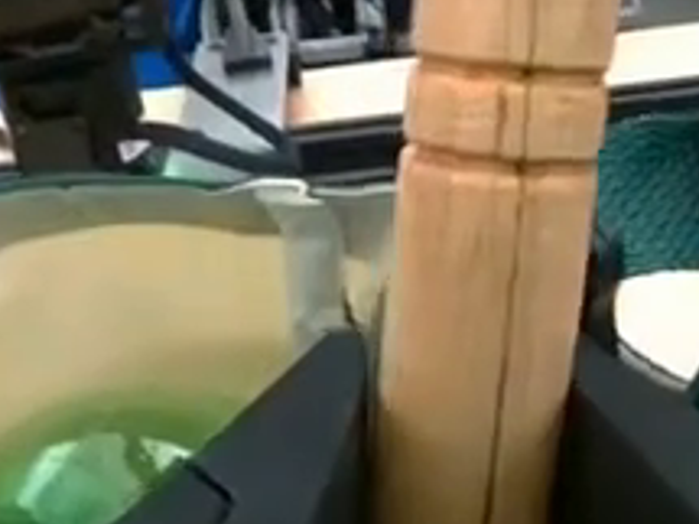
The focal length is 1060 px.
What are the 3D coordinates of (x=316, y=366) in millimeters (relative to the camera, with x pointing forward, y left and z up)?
(97, 3, -9)

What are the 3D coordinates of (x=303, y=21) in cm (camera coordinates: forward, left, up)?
(203.9, 8.9, 47.4)

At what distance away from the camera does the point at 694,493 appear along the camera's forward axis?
0.071 m

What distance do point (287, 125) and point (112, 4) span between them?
11.9 cm

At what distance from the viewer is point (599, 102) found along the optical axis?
3.28 inches

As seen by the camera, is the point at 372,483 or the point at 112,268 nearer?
the point at 372,483

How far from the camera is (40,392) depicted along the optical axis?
174 mm

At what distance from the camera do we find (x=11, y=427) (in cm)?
17.2

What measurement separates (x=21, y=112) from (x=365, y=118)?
0.509 feet

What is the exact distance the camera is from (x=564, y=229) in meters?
0.085

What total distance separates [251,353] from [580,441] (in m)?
0.089

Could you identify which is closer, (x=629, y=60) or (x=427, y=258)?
(x=427, y=258)

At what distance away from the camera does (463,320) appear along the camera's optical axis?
86mm

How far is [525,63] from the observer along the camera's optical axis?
80 mm

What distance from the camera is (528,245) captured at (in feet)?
0.275

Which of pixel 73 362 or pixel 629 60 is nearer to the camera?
pixel 73 362

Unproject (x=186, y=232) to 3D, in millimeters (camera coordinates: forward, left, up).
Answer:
(178, 28, 5)

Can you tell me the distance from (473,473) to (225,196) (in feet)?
0.324

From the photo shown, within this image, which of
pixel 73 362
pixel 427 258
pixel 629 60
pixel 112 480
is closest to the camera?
pixel 427 258

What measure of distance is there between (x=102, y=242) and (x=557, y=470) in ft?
0.339

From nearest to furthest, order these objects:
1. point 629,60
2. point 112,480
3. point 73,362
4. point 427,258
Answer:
point 427,258 < point 112,480 < point 73,362 < point 629,60

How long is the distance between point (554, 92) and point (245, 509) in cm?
3.9

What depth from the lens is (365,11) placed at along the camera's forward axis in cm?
201.6
